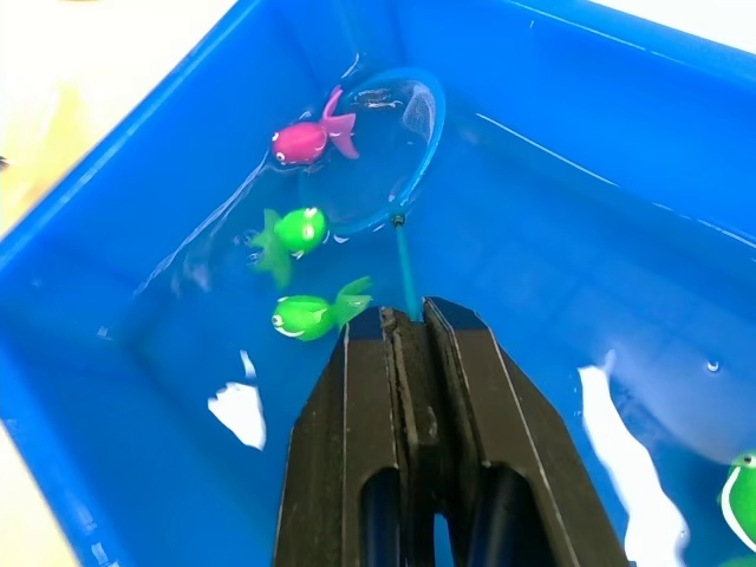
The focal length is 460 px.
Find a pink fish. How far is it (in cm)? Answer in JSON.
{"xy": [300, 142], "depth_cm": 19.2}
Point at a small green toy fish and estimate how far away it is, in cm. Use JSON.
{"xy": [298, 233], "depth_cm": 17.5}
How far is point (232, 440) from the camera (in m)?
0.166
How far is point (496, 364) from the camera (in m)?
0.067
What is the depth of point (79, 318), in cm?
17.9
